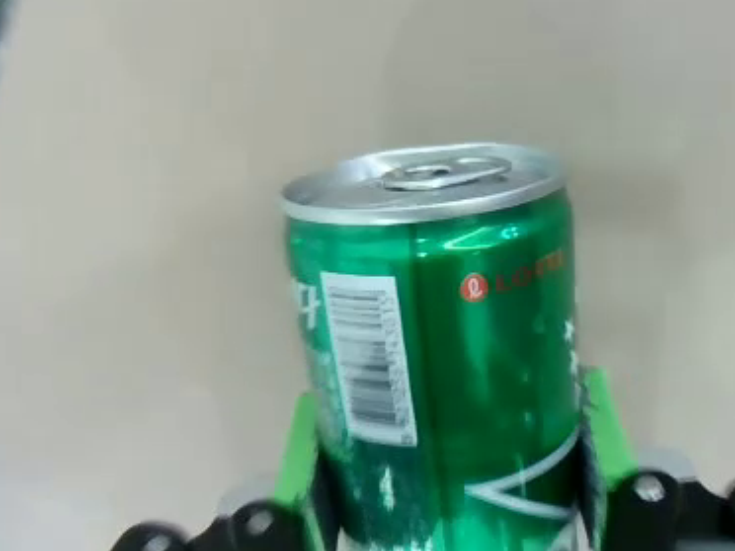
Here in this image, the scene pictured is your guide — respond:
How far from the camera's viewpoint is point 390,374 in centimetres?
12.4

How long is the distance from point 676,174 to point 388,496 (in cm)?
10.3

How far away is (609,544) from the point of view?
10.3cm

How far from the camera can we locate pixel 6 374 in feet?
0.968

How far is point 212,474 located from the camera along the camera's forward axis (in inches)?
10.13

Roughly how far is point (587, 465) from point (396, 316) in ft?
0.173

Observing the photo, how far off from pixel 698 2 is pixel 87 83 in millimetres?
196

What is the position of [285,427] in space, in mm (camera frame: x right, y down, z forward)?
(-28, 51, 236)

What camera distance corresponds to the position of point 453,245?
0.381 feet

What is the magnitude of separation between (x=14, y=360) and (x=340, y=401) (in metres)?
0.219

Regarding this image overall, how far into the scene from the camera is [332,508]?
0.143 metres

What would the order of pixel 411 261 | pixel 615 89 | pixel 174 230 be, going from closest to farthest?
pixel 411 261, pixel 615 89, pixel 174 230

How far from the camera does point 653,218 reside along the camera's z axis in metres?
0.170

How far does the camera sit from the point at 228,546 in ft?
0.388

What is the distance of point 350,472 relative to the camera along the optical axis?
136 millimetres

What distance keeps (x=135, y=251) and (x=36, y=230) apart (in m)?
0.054

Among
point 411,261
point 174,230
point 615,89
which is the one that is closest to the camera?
point 411,261

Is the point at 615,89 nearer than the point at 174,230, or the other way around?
the point at 615,89

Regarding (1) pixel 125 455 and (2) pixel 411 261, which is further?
(1) pixel 125 455

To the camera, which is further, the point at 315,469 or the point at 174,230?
the point at 174,230

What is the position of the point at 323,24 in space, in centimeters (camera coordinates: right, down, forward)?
(-1.3, -6.9, 19.0)

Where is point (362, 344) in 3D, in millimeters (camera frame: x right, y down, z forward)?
(-1, 12, 125)

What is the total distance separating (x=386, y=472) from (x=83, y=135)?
173 millimetres
